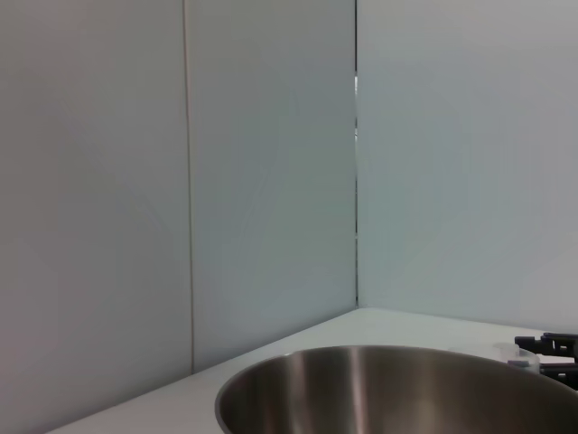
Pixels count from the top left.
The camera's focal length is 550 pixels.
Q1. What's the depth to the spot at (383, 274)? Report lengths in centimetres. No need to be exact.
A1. Roughly 95 centimetres

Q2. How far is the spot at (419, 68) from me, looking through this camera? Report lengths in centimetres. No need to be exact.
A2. Roughly 89 centimetres

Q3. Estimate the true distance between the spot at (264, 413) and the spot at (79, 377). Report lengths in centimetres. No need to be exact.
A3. Roughly 25 centimetres

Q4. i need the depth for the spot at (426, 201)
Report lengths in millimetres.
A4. Roughly 898 millimetres

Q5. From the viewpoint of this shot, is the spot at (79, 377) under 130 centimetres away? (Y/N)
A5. Y

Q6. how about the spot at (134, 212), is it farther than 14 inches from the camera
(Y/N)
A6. Y

